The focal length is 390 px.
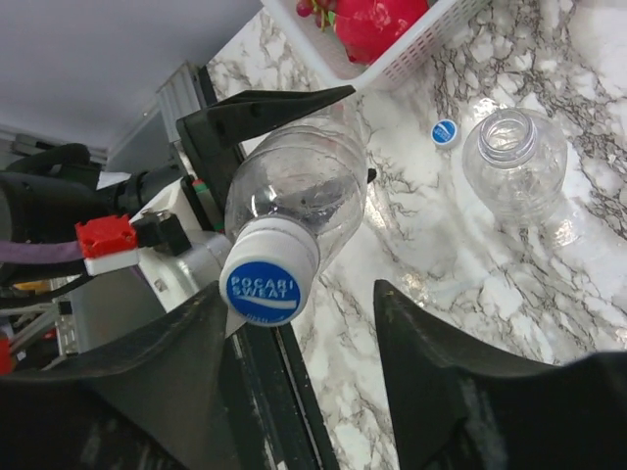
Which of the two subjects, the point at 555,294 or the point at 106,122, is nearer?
the point at 555,294

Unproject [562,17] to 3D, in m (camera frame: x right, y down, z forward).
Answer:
(0.245, -0.218, 0.377)

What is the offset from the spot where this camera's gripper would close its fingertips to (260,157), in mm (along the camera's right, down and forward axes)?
(-18, -54, 16)

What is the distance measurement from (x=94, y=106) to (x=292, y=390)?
616 mm

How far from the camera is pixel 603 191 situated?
34.7cm

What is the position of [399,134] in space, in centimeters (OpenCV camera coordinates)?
(10.0, -12.3, 46.1)

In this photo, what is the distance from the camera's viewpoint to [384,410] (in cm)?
44.0

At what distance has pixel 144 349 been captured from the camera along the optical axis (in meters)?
0.083

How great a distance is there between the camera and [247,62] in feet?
2.011

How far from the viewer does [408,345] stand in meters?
0.092

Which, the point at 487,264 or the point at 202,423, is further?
the point at 487,264

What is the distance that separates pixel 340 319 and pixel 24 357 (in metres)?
0.899

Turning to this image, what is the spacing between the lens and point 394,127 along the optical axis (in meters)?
0.465

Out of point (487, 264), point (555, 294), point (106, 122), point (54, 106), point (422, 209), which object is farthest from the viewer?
point (106, 122)

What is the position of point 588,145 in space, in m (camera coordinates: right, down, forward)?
(0.256, -0.086, 0.357)

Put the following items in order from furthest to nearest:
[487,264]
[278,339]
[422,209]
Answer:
[278,339], [422,209], [487,264]

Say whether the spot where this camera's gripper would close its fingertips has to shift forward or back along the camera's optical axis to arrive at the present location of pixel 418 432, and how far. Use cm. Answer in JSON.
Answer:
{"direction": "back", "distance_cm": 6.5}

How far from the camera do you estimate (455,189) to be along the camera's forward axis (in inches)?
16.54

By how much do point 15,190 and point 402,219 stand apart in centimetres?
36.5

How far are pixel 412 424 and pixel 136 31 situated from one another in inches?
27.74

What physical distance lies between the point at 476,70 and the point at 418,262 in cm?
22.1

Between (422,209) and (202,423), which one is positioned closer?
(202,423)

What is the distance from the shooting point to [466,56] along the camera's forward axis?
42.5cm

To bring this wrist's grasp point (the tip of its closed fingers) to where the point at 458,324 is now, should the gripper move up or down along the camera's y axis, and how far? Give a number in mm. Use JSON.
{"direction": "down", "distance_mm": 73}

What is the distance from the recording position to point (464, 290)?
0.405 m

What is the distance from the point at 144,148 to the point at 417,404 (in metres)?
0.776

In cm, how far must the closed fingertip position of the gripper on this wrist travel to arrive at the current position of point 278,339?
40.9
